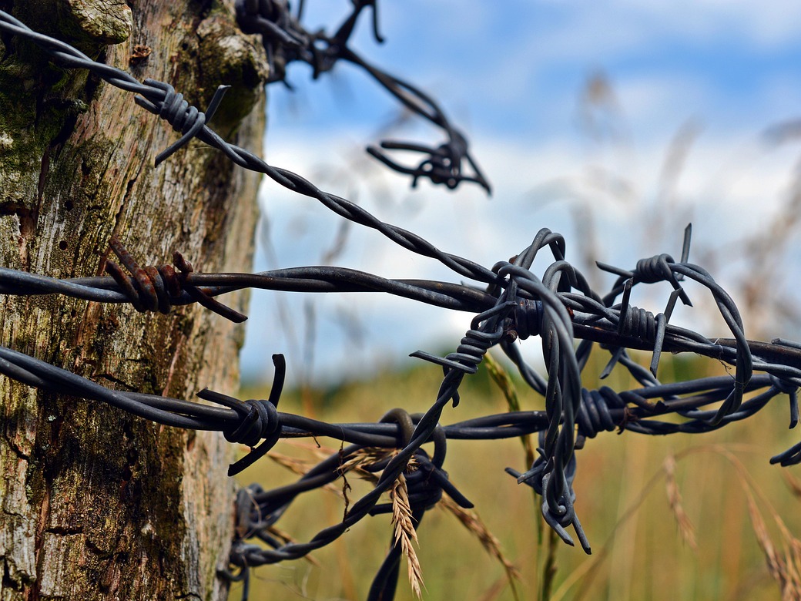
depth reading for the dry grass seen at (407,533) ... 24 cm
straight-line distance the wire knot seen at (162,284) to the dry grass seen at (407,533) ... 8 cm
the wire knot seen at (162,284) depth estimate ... 22 cm
